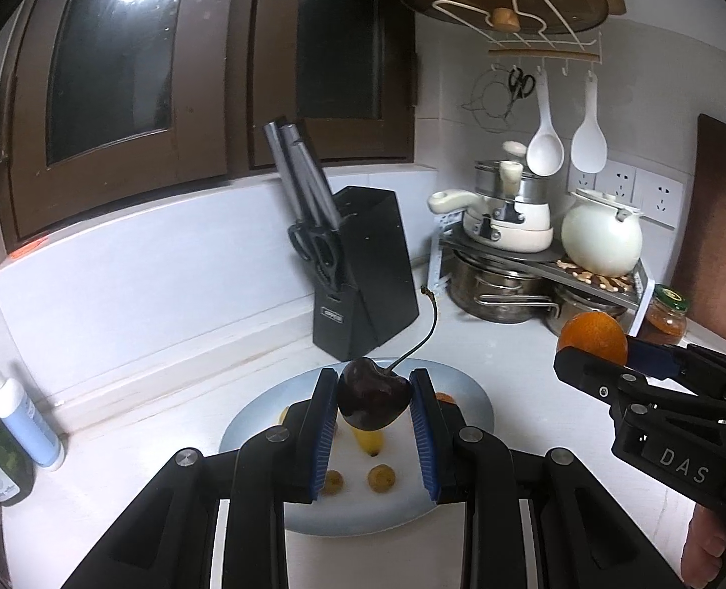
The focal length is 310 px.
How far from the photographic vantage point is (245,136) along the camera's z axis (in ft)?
1.272

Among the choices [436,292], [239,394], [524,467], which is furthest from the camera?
[436,292]

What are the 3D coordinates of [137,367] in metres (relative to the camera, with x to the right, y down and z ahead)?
(-0.312, 0.098, 0.330)

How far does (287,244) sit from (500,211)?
34.5 cm

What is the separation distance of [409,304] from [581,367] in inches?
14.90

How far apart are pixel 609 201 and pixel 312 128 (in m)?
0.492

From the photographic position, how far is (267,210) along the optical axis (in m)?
0.389

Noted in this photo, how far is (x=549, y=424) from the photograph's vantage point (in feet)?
1.018

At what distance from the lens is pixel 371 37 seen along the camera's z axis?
1.430 feet

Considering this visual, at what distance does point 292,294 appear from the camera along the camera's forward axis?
470mm

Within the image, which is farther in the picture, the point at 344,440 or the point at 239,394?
the point at 239,394

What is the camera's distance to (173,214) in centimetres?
30.8

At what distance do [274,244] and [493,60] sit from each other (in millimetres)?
552

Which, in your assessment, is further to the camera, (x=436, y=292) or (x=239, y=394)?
(x=436, y=292)

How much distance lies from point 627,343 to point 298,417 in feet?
0.562

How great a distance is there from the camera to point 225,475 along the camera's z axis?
6.2 cm

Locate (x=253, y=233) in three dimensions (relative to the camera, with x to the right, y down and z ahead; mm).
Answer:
(-147, -82, 391)

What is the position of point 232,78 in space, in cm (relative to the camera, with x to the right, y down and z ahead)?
(-19.0, -31.0, 33.0)

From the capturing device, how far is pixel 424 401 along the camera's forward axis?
0.302 ft

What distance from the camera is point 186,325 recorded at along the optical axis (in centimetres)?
36.9

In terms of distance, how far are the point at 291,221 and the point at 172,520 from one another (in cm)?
41.2

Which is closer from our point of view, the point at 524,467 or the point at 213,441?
the point at 524,467

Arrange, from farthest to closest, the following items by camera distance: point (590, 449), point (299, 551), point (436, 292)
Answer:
point (436, 292)
point (590, 449)
point (299, 551)
